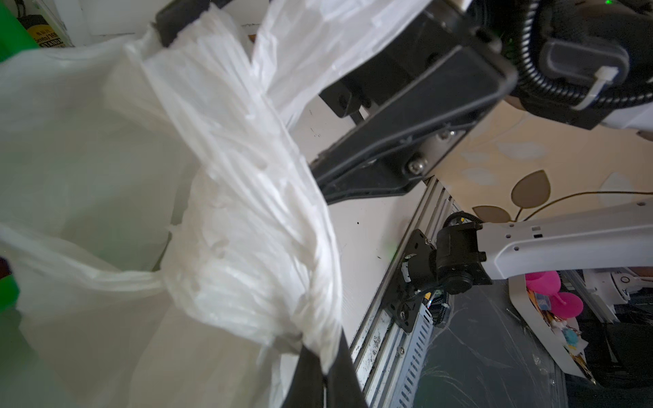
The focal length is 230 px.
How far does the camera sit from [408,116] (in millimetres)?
72

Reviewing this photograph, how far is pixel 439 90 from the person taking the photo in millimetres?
73

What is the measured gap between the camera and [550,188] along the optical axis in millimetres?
522

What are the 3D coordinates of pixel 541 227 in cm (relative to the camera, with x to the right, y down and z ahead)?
(26.9, 2.7, 28.4)

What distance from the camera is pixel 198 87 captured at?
0.055 metres

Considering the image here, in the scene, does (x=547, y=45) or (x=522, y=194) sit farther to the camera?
(x=522, y=194)

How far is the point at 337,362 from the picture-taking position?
0.068 meters

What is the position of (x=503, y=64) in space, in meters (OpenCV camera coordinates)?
(0.060, -0.044, 0.076)

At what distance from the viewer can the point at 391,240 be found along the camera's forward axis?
1.519ft

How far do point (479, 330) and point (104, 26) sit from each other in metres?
0.694

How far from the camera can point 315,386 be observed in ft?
0.202

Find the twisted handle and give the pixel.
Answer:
[247,211]

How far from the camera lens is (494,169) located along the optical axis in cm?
56.5

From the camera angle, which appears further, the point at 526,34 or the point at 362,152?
the point at 526,34

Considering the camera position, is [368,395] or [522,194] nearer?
[368,395]

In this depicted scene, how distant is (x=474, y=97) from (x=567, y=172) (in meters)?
0.632

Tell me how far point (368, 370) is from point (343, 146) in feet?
1.205
